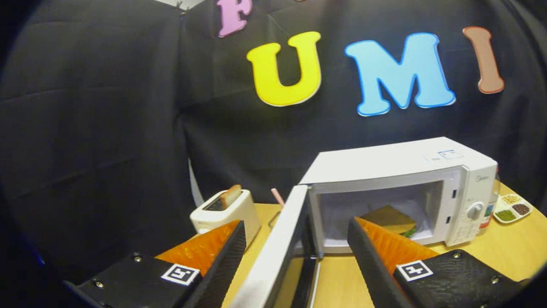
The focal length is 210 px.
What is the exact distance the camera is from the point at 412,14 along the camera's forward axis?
45.6cm

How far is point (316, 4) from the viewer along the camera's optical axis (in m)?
0.615

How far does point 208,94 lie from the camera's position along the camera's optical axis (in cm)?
93.1

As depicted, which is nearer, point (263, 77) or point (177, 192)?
point (263, 77)

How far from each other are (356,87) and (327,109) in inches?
5.55

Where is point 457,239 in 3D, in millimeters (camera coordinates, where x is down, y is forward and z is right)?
(230, 279, 388)

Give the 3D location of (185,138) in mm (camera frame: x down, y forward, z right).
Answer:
(-90, 1044, -473)

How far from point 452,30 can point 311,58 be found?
0.580 m

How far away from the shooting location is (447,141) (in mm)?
427

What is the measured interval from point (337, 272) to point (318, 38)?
0.854 metres

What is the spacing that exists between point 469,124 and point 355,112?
44.5 cm

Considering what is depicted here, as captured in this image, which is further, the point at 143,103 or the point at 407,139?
the point at 143,103

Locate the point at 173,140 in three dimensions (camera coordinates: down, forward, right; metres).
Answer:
(-0.069, 0.968, -0.508)

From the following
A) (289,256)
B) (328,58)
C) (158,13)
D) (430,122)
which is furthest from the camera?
(158,13)

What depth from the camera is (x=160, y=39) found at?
2.728 ft

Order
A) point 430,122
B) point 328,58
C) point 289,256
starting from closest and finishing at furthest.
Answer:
1. point 289,256
2. point 430,122
3. point 328,58

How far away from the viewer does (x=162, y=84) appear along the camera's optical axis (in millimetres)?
890

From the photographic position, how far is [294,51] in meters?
0.711

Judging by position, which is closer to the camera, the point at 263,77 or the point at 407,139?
the point at 407,139

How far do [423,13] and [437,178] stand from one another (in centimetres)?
70.6

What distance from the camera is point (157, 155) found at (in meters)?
0.874

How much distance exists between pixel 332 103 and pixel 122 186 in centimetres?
92.6

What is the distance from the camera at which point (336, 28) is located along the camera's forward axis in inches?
24.13
